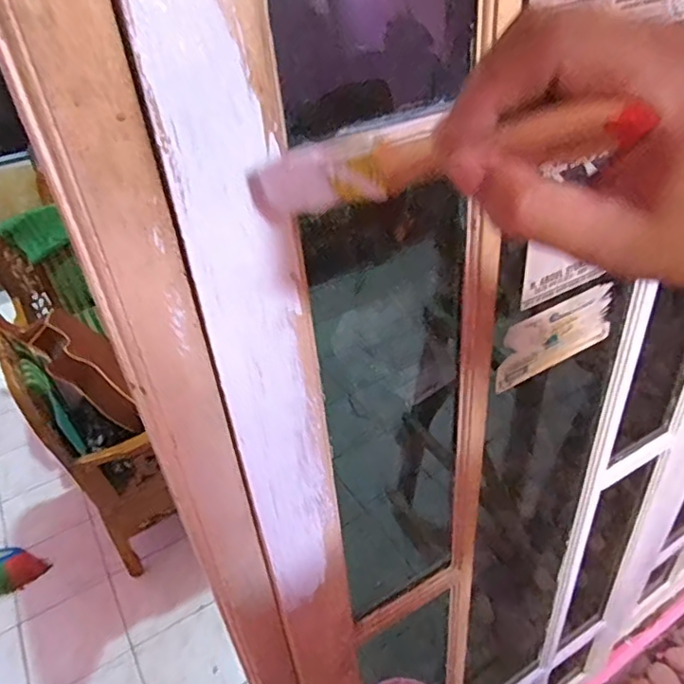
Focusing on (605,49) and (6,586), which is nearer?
(605,49)

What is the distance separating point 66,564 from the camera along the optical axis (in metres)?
2.182

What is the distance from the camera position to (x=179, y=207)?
10.68 inches

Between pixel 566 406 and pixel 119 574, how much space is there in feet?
5.519

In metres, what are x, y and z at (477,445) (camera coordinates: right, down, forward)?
(0.121, 0.093, 0.515)

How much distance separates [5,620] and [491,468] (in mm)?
1785

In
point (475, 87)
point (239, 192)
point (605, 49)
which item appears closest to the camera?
point (605, 49)

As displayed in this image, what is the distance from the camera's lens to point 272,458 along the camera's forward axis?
0.389 m

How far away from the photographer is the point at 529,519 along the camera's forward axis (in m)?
1.732

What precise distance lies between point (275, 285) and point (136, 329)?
7.7 cm

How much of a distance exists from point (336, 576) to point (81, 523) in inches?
83.00

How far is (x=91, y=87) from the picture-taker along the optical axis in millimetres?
233

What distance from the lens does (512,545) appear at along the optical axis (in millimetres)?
1682

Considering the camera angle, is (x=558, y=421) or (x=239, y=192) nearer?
(x=239, y=192)

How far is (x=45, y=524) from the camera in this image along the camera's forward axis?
231.1cm

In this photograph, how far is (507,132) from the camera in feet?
0.618

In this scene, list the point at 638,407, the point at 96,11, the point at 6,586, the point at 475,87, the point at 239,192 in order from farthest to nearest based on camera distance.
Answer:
the point at 6,586
the point at 638,407
the point at 239,192
the point at 96,11
the point at 475,87

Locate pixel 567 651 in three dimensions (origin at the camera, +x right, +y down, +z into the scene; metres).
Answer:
(0.401, 0.550, 1.019)

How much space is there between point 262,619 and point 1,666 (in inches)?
77.96

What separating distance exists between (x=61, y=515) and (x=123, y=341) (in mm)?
2374

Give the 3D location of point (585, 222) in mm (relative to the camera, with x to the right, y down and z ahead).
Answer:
(82, -40, 193)

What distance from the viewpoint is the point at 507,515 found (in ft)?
5.636

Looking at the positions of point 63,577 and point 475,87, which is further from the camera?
point 63,577
